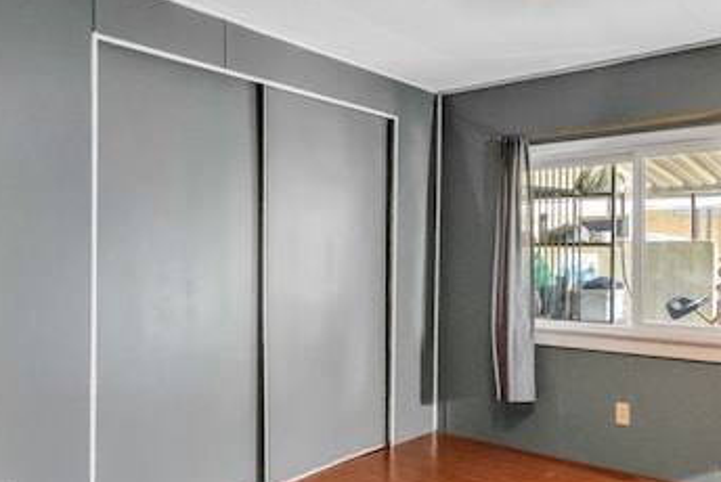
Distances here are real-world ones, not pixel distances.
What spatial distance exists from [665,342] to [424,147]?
2001 millimetres

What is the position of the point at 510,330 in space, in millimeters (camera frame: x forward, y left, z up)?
(3732, -930, -550)

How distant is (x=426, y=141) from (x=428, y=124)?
123 millimetres

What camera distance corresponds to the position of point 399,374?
4.07 m

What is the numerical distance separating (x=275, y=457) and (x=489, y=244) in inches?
74.5

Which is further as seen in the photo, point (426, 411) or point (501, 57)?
point (426, 411)

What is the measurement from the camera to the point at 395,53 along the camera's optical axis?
3.56m

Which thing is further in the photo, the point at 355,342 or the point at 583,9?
the point at 355,342

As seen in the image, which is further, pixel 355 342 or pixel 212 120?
pixel 355 342

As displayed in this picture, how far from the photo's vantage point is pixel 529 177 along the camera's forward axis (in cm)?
384

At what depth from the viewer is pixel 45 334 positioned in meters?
2.47

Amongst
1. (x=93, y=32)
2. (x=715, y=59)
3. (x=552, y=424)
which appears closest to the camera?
(x=93, y=32)

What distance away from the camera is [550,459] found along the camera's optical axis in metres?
3.66

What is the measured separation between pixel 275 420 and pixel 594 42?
8.57 feet

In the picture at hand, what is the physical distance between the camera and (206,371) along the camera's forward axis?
10.1 ft

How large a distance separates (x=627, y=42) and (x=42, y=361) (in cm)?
307

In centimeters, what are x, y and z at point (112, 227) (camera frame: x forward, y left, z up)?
(274, 103, 5)

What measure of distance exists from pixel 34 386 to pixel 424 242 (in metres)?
2.54

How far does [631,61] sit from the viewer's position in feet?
11.3

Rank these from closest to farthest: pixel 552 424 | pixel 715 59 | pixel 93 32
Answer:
pixel 93 32 → pixel 715 59 → pixel 552 424

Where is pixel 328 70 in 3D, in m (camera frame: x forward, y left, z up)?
(3.65, 0.17, 0.97)

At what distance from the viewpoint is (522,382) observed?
3.72 metres

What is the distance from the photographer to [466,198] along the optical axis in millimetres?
4229
